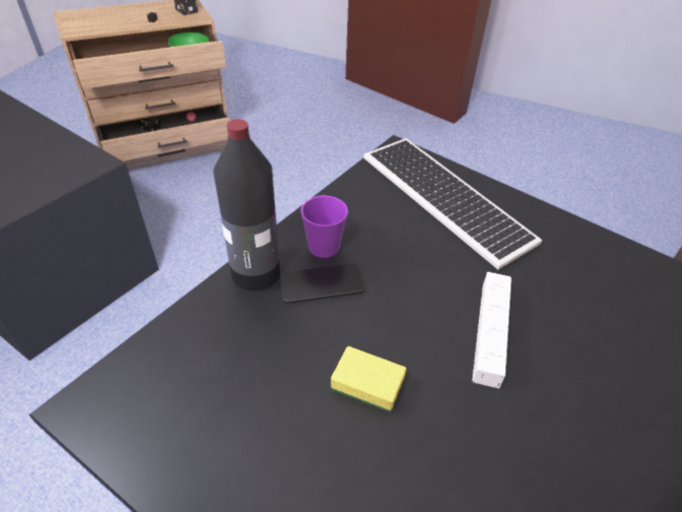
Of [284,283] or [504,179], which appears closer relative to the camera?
[284,283]

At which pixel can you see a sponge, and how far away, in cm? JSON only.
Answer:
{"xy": [368, 379], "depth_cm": 79.9}

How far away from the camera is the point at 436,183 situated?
1.175 metres

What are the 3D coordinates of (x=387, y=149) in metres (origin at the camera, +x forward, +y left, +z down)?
(1.256, -0.111, -0.252)

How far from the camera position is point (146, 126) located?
2.544 m

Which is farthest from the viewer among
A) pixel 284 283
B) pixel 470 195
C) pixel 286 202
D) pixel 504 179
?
pixel 504 179

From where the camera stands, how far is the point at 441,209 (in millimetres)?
1108

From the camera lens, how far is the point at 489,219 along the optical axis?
1.095 m

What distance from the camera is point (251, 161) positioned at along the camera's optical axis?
788 millimetres

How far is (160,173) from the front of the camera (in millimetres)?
2573

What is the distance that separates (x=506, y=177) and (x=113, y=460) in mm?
2330

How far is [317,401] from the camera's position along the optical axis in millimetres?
809

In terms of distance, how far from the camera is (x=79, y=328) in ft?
6.359

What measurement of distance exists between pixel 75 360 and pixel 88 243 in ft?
1.298

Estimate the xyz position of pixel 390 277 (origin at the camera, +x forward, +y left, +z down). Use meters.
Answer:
(0.991, -0.093, 0.041)

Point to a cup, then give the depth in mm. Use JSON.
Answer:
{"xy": [324, 235], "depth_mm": 968}

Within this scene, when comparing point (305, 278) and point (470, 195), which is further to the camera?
point (470, 195)

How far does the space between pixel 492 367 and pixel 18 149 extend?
168.8 centimetres

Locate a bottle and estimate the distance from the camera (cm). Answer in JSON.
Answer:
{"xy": [248, 210], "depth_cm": 82.7}

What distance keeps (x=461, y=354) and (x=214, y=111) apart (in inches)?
86.87

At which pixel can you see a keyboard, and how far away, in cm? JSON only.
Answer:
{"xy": [454, 203], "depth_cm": 112.3}
